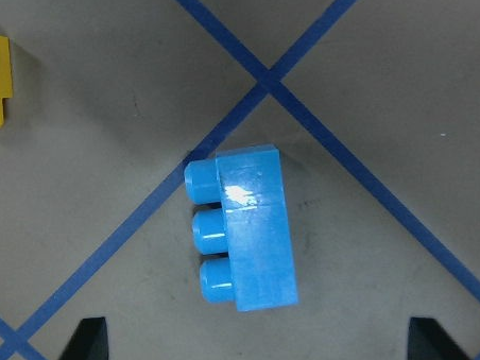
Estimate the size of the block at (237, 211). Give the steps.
Actual size ≈ 9.5 cm
Opposite edges: (229, 151), (251, 309)
Size in the image = √((251 − 229)² + (309 − 151)²) = 160 px
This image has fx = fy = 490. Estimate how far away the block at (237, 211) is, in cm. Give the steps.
Distance = focal length × actual size / size in the image = 490 × 9.5 / 160 = 29.1 cm
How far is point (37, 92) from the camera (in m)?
0.312
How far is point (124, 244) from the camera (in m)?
0.324
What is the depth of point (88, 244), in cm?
32.3
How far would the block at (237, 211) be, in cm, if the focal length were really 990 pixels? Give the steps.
Distance = focal length × actual size / size in the image = 990 × 9.5 / 160 = 58.8 cm
